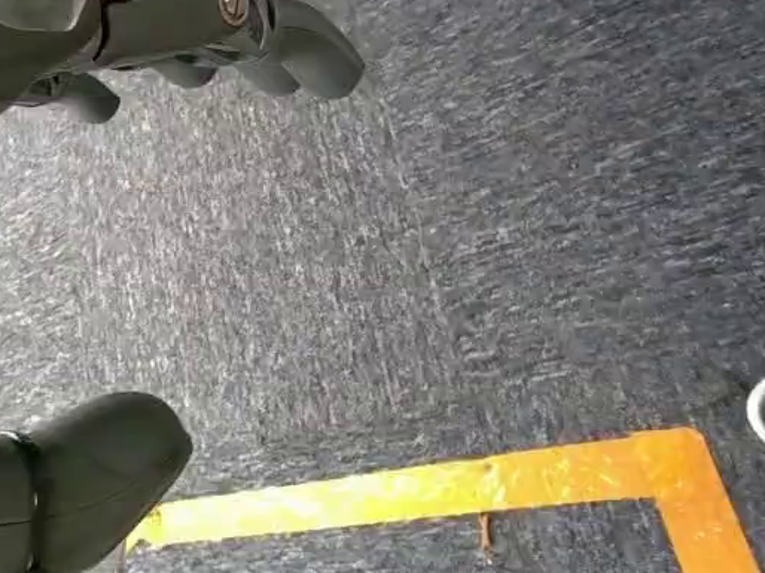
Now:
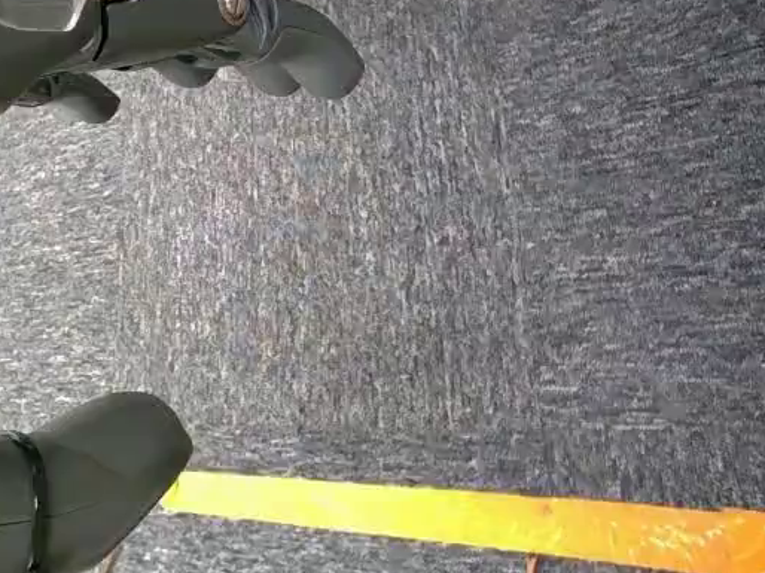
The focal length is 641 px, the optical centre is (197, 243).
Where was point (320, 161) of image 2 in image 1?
[242, 189]
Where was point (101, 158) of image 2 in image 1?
[49, 221]
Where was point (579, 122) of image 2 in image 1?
[454, 116]
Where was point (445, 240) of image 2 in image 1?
[361, 240]
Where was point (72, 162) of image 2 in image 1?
[21, 231]
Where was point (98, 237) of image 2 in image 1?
[55, 296]
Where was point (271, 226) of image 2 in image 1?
[209, 257]
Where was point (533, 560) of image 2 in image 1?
[485, 518]
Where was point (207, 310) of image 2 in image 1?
[163, 345]
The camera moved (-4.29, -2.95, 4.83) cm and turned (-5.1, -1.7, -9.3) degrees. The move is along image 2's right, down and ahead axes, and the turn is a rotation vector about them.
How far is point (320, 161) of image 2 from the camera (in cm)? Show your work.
In image 1: (242, 189)
Lens distortion: small
Without the rotation = (242, 189) rotated by (5.1, 1.7, 9.3) degrees = (275, 141)
Shift in x = 275 − 320 = -45 px
Pixels from centre = 275 − 197 = 78 px
Depth = (focal length × move right − pixels from centre × move ahead) / shift = (641 × (-4.29) − 78 × 4.83) / (-45) = (-2749.89 − 376.74) / (-45) = -3126.63 / (-45) = 69.5 cm
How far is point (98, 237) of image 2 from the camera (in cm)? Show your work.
In image 1: (55, 296)
Lens distortion: small
Without the rotation = (55, 296) rotated by (5.1, 1.7, 9.3) degrees = (73, 217)
Shift in x = 73 − 98 = -25 px
Pixels from centre = 73 − 197 = -124 px
Depth = (focal length × move right − pixels from centre × move ahead) / shift = (641 × (-4.29) − (-124) × 4.83) / (-25) = (-2749.89 − (-598.92)) / (-25) = -2150.97 / (-25) = 86.0 cm
